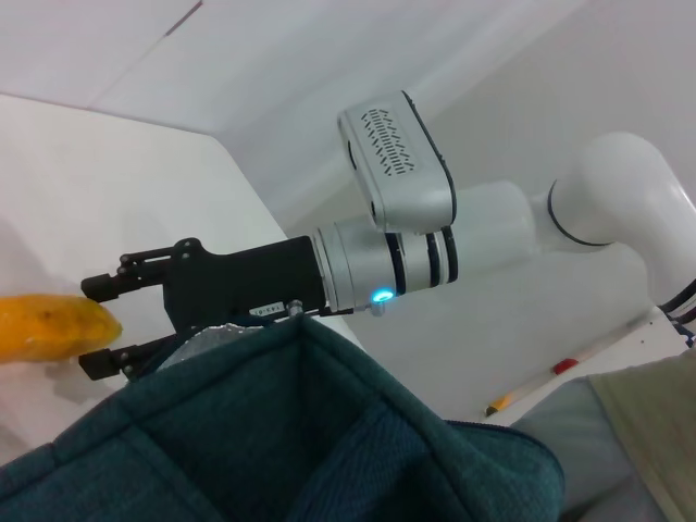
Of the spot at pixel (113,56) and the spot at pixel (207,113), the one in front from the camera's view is the spot at pixel (113,56).
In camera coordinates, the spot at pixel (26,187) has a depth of 47.6 cm.
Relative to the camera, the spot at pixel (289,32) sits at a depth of 69.8 cm.
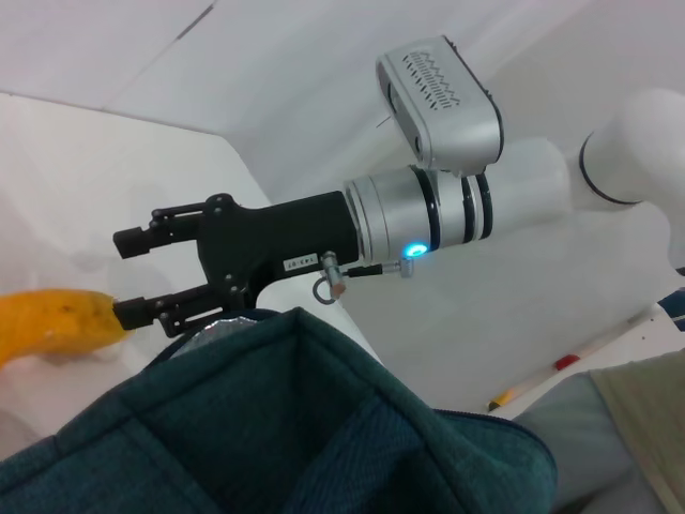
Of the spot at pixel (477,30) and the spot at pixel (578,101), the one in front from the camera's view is the spot at pixel (477,30).
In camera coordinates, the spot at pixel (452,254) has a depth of 157.1 cm.
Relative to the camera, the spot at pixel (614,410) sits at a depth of 85.6 cm.
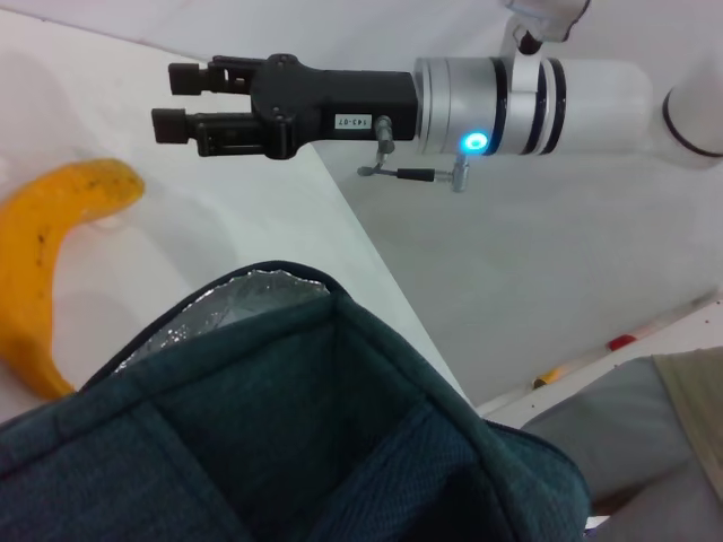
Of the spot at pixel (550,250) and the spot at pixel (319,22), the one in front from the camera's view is the spot at pixel (319,22).
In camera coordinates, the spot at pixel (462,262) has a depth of 154.8 cm.
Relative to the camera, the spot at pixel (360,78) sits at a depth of 41.3 cm.
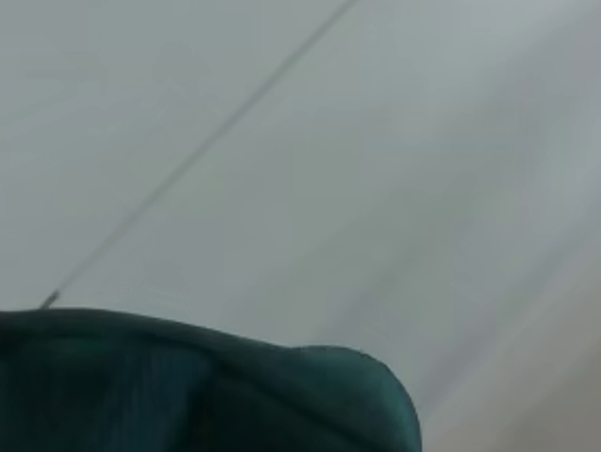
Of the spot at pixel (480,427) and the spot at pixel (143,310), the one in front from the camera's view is the spot at pixel (143,310).
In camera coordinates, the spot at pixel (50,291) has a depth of 64.1 cm.
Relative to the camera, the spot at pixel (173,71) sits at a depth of 57.4 cm.
